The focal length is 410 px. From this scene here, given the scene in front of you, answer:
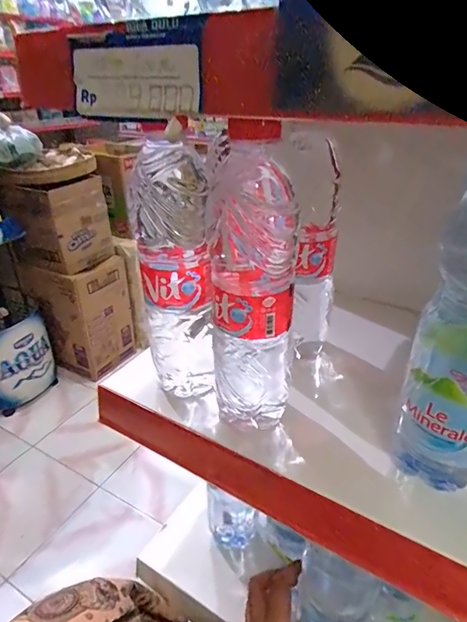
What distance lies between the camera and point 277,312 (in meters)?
0.28

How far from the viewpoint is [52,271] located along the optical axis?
1.40 metres

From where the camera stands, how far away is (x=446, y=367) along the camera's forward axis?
251 millimetres

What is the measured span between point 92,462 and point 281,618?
38.34 inches

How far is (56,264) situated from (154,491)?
81.0 cm

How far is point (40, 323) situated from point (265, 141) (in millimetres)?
1341

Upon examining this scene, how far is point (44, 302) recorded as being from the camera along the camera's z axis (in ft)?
4.78

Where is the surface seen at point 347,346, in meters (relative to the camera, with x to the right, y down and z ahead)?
(0.181, 0.057, 0.659)

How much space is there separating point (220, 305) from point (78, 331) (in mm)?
1330

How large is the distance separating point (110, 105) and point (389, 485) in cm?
30.6

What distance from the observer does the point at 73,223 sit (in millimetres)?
1311

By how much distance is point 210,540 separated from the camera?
0.54m

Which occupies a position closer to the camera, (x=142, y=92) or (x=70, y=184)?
(x=142, y=92)

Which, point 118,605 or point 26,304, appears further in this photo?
point 26,304

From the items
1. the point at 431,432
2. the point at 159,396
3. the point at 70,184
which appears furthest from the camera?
the point at 70,184

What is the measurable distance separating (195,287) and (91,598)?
1.043ft

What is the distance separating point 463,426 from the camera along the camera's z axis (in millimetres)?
247

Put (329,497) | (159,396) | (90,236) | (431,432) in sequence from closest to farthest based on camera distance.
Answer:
(431,432)
(329,497)
(159,396)
(90,236)

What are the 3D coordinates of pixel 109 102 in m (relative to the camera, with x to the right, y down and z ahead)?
(-0.069, -0.116, 0.231)

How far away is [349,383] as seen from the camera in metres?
0.38

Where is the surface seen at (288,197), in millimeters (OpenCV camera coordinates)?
(34, -69, 252)

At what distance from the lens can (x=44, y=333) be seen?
141.9cm

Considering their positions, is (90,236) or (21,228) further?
(90,236)
